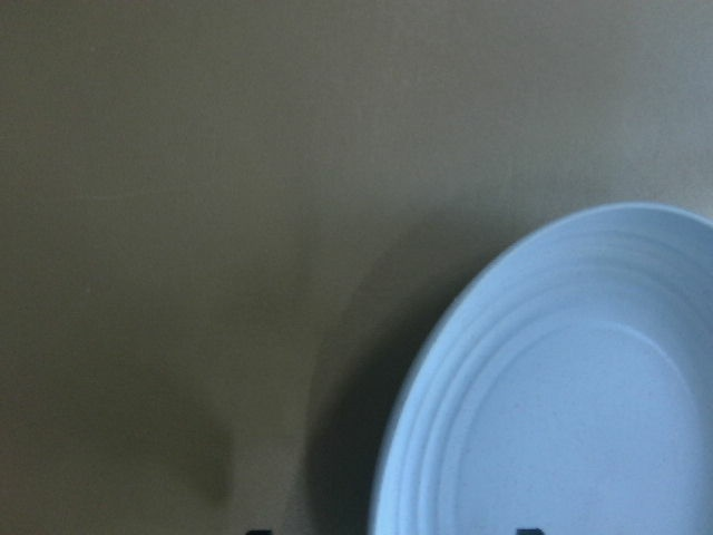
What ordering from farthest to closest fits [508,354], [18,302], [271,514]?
[508,354] → [271,514] → [18,302]

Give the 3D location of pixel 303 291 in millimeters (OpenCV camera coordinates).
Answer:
(-18, 7, 178)

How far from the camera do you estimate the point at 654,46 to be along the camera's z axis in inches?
9.59

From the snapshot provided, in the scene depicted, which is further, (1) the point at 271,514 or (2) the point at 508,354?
(2) the point at 508,354

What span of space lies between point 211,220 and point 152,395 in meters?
0.057

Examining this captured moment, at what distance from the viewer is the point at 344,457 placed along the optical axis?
0.180m

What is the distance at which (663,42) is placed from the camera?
0.246 m

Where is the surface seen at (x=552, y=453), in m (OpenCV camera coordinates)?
(0.078, 0.073, 0.206)

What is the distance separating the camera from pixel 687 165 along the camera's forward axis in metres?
0.248

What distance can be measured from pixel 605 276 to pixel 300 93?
138 millimetres

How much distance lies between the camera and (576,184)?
22.3 cm

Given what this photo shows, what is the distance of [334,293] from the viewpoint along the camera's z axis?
0.595 feet

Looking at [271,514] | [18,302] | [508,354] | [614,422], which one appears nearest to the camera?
[18,302]

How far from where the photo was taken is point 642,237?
0.200m

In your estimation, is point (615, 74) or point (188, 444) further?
point (615, 74)

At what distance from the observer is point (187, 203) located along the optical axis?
0.542 feet

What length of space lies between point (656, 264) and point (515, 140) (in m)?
0.076

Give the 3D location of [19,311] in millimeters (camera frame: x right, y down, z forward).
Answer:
(-96, 12, 147)

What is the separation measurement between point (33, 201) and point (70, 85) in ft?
0.120

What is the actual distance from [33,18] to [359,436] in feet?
0.547

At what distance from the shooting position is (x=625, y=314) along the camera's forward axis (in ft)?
0.721

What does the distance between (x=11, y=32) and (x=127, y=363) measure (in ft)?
0.336

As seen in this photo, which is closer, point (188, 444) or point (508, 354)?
point (188, 444)
